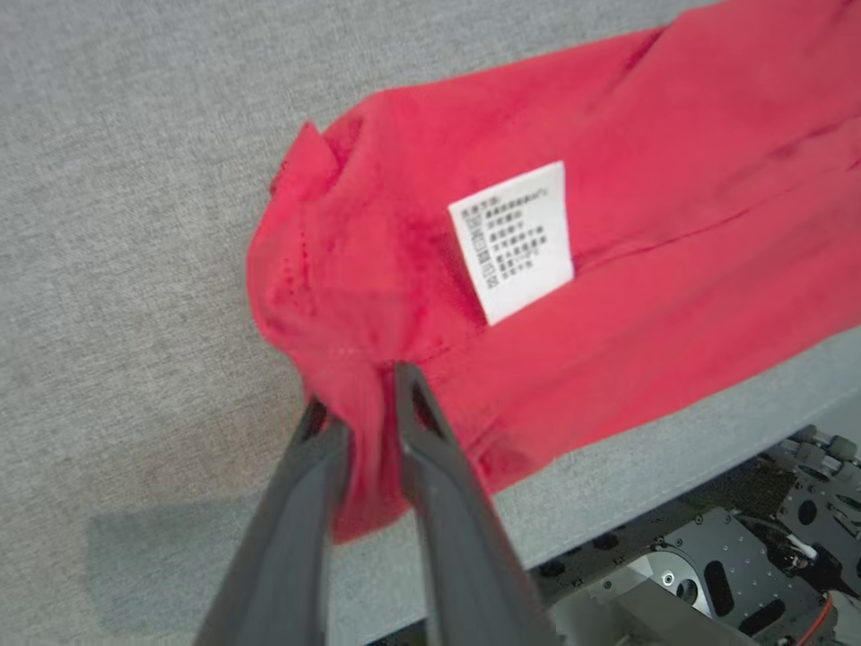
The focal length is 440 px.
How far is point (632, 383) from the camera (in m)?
0.161
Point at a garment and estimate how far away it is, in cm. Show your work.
Position in the image: (744, 128)
Edges: (569, 49), (685, 406)
Span in pixels = sqrt((685 - 569)^2 + (406 - 49)^2) = 375 px
True span: about 13.9 cm
Distance = focal length * true span / span in pixels = 440 * 13.9 / 375 = 16.3 cm
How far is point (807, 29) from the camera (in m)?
0.163
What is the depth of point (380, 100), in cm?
13.6
